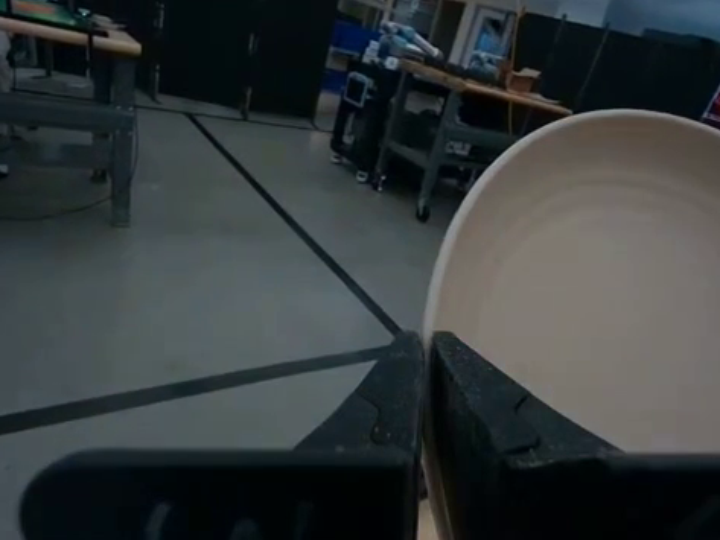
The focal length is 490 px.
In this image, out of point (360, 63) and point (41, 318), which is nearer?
point (41, 318)

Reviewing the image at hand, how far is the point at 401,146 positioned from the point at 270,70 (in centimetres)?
201.5

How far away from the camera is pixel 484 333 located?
5.41 inches

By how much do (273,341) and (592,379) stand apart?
1.846m

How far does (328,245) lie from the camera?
2850 millimetres

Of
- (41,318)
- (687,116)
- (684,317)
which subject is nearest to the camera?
(684,317)

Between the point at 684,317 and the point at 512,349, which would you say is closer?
the point at 512,349

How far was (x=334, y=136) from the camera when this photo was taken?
14.396ft

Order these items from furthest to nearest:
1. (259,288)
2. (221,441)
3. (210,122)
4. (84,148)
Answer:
(210,122) > (84,148) > (259,288) > (221,441)

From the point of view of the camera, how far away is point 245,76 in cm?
488.7

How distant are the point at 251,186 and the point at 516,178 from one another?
3.361 m

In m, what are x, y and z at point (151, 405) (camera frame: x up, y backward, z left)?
(-0.408, -1.507, 0.625)

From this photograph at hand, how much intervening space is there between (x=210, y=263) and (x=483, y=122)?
235.4 centimetres

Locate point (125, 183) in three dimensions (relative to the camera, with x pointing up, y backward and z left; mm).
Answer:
(418, -2431, 1126)

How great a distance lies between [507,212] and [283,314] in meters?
2.016

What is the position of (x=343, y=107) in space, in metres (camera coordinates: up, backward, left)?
(1.356, -4.125, 0.134)

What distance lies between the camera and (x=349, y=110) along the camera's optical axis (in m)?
4.115

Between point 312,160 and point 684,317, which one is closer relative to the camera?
point 684,317

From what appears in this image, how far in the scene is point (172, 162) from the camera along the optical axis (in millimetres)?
3427

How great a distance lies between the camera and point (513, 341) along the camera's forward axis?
5.59 inches

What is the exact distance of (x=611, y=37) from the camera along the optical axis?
3.916 metres

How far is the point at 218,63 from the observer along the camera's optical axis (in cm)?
476.5

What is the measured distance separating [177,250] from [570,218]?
7.924ft
